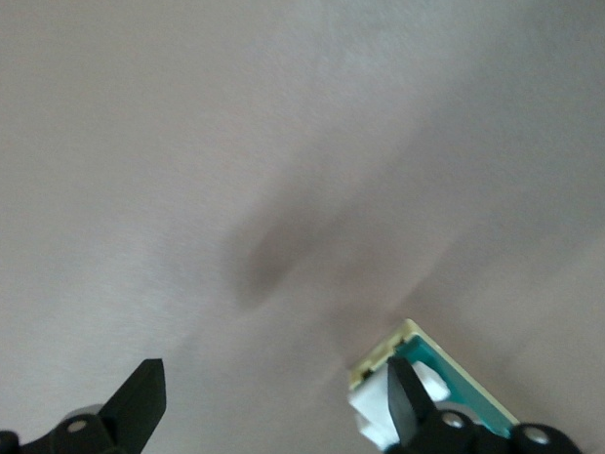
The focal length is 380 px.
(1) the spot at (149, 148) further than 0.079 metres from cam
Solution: Yes
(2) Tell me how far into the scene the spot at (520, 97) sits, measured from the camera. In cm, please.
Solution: About 16.8 centimetres
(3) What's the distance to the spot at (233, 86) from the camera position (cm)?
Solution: About 17.3 centimetres
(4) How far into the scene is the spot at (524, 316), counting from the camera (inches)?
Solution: About 7.3 inches
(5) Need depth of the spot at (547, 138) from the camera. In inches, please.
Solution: About 6.7 inches
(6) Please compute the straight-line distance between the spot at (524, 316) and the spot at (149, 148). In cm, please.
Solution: About 20.1 centimetres
